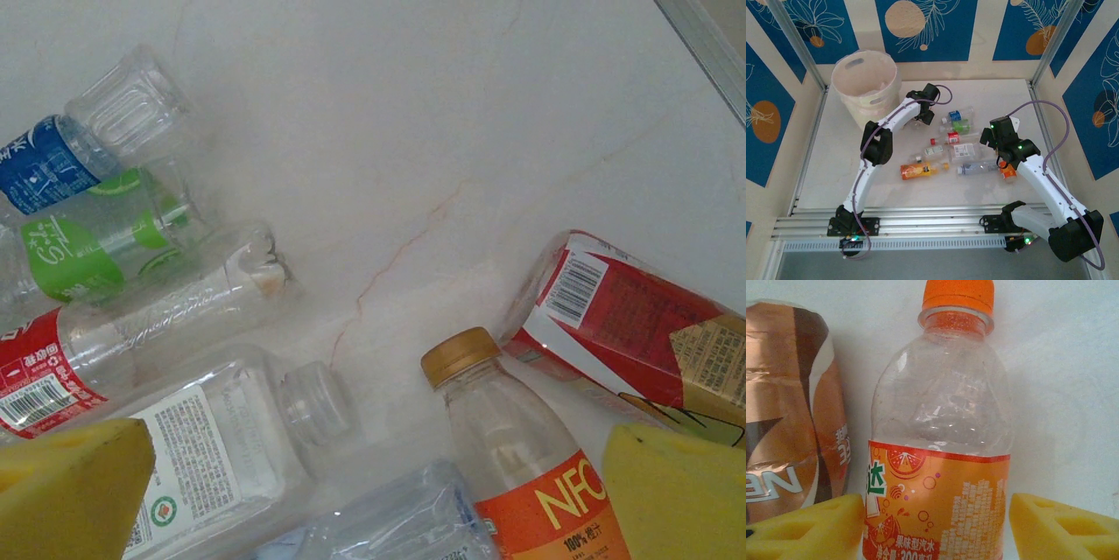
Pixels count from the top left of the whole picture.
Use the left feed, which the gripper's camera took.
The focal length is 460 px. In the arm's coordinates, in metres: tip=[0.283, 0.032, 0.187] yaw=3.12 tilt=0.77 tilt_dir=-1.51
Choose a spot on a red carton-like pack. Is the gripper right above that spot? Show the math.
Red carton-like pack: at (636, 321)
Where the gripper would land: (399, 431)
Error right in the picture ≈ 0.108 m
Error up in the picture ≈ 0.048 m
Picture right, in the arm's axes = (cos(yaw), sin(yaw)) = (cos(3.12), sin(3.12)) = (-1.000, 0.022)
Picture up, in the arm's axes = (-sin(yaw), cos(yaw)) = (-0.022, -1.000)
Move = error right × picture right + error up × picture up = 0.108 × (-1.000, 0.022) + 0.048 × (-0.022, -1.000) = (-0.109, -0.046) m
Target = tip + move = (0.283, 0.032) + (-0.109, -0.046) = (0.174, -0.014) m
Length of the move = √((-0.109)² + (-0.046)²) = 0.118 m
Lined up (within 0.02 m)? 0.118 ≥ 0.02, so no
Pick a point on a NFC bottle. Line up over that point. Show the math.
NFC bottle: at (513, 444)
Where the gripper would land: (399, 431)
Error right in the picture ≈ 0.054 m
Error up in the picture ≈ -0.005 m
Picture right, in the arm's axes = (cos(yaw), sin(yaw)) = (cos(3.12), sin(3.12)) = (-1.000, 0.022)
Picture up, in the arm's axes = (-sin(yaw), cos(yaw)) = (-0.022, -1.000)
Move = error right × picture right + error up × picture up = 0.054 × (-1.000, 0.022) + (-0.005) × (-0.022, -1.000) = (-0.054, 0.006) m
Target = tip + move = (0.283, 0.032) + (-0.054, 0.006) = (0.229, 0.038) m
Length of the move = √((-0.054)² + 0.006²) = 0.054 m
Lined up to begin with (within 0.02 m)? 0.054 ≥ 0.02, so no
